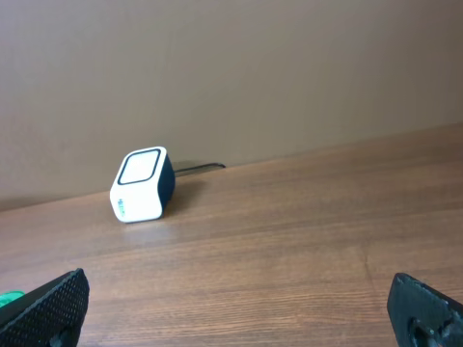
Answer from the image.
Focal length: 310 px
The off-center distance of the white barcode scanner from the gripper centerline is 15.8 centimeters left.
